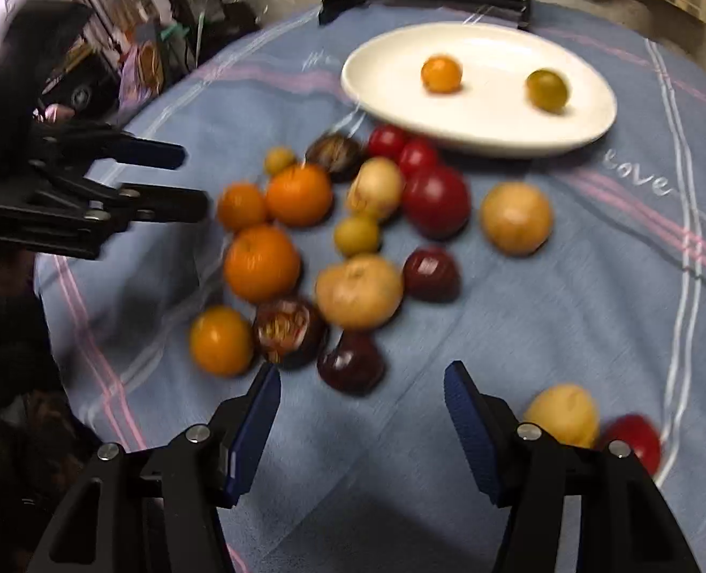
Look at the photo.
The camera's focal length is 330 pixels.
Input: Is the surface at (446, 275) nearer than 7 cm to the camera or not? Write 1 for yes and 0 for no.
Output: 0
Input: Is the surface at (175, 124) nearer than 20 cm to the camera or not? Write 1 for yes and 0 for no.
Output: 0
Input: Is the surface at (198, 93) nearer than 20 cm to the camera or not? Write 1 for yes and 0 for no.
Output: 0
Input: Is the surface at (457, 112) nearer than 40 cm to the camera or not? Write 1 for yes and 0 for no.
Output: 1
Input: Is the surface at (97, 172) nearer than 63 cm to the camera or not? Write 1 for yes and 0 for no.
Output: 1
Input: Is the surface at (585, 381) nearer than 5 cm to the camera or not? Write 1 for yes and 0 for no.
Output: 0
